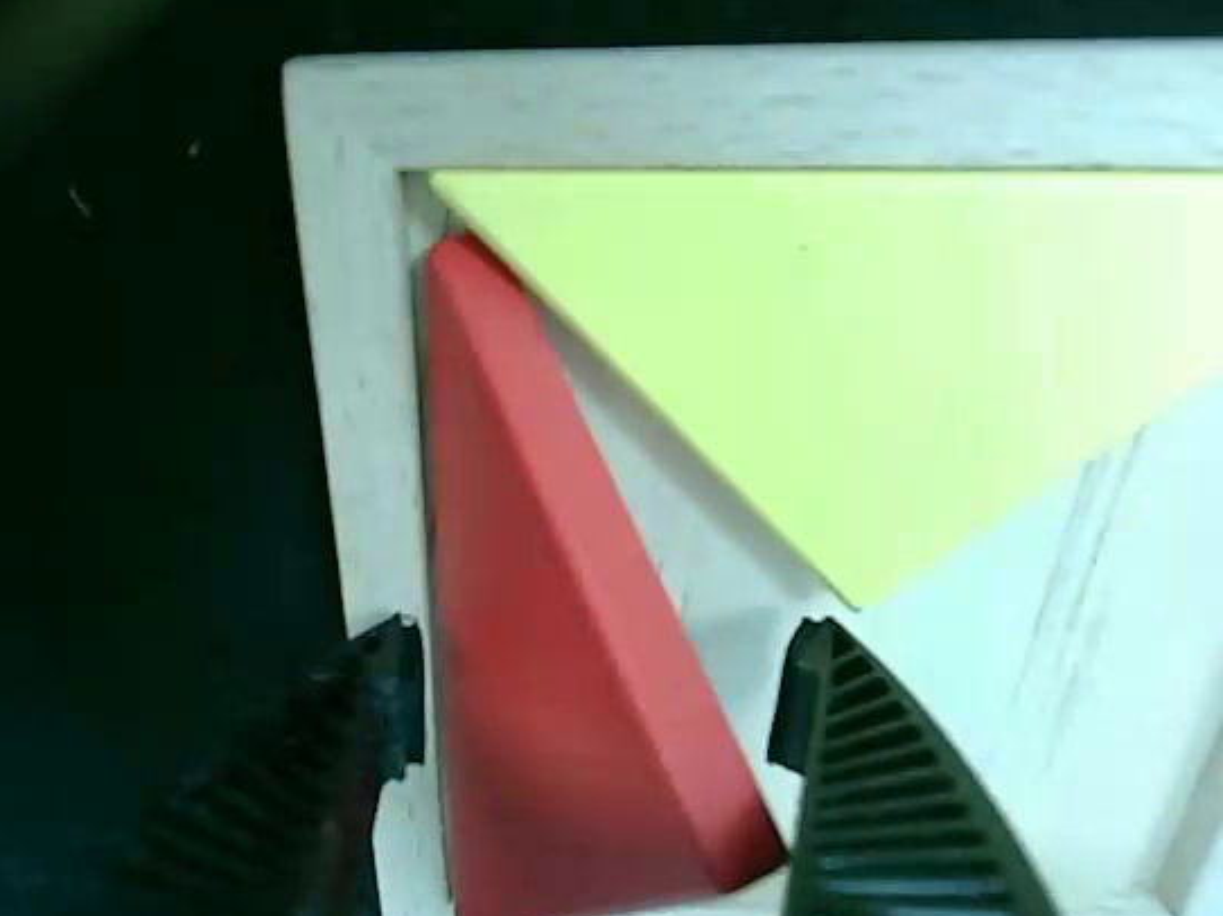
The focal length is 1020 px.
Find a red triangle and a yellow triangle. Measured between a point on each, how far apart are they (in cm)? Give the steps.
Red triangle: pixel (535, 671), depth ≈ 11.7 cm
Yellow triangle: pixel (840, 330), depth ≈ 10.8 cm
Gap across the image ≈ 4.9 cm
Depth gap = 11.7 - 10.8 = 0.9 cm
Straight-line distance = √(gap across the image² + depth gap²) = √(4.9² + 0.9²) = 5.0 cm
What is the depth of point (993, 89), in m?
0.097
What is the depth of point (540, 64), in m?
0.099
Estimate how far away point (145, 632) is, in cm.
13.8
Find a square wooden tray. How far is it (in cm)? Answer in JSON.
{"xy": [682, 100], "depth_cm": 9.9}
